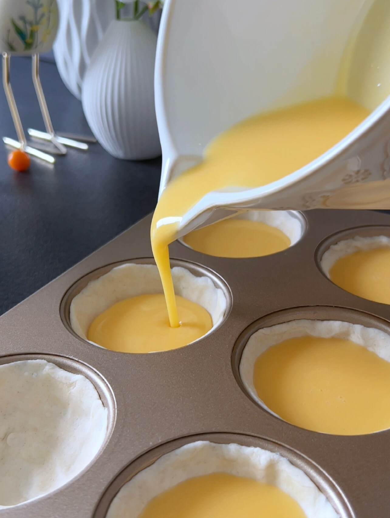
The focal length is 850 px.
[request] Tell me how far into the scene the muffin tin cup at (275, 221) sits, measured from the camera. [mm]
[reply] About 425 millimeters from the camera.
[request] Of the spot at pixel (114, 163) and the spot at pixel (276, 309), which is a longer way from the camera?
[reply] The spot at pixel (114, 163), I'd say.
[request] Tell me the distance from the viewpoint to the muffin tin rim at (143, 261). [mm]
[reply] 379 millimeters from the camera.
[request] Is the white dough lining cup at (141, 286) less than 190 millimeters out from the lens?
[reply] Nope
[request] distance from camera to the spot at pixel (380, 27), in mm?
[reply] About 346 millimeters.
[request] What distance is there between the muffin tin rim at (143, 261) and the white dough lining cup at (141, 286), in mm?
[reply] 11 millimeters
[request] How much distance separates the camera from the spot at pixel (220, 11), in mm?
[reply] Somewhere near 338 millimeters.
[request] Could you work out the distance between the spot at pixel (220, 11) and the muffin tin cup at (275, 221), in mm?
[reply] That's roughly 122 millimeters.
